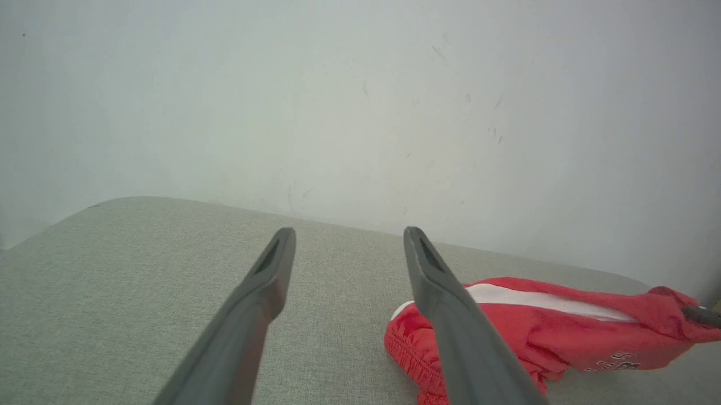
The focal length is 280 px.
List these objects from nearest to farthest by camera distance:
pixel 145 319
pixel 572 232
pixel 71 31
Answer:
pixel 145 319
pixel 71 31
pixel 572 232

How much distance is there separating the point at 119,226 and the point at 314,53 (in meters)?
0.42

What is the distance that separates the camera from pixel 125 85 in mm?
516

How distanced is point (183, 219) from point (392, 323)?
0.34 meters

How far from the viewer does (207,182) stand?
1.990 feet

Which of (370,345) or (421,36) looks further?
(421,36)

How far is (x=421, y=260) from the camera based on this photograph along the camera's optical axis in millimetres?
88

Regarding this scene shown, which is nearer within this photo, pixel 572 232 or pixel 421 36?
pixel 421 36

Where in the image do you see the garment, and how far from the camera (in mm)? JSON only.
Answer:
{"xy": [552, 332], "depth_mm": 223}

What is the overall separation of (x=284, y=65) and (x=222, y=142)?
20.3 cm

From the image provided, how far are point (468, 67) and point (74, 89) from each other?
769 mm

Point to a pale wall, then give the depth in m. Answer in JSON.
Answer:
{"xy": [360, 113], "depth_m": 0.547}

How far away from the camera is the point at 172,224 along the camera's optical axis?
38.6 cm

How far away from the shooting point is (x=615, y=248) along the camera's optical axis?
2.322ft

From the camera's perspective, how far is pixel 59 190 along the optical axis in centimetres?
61.0

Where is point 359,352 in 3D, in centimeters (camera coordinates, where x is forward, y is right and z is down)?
(24.7, 0.0, 12.4)

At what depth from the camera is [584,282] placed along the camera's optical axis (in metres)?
0.45

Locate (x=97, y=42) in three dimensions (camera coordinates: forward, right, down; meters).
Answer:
(0.483, -0.486, -0.320)

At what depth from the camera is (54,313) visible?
0.23 metres
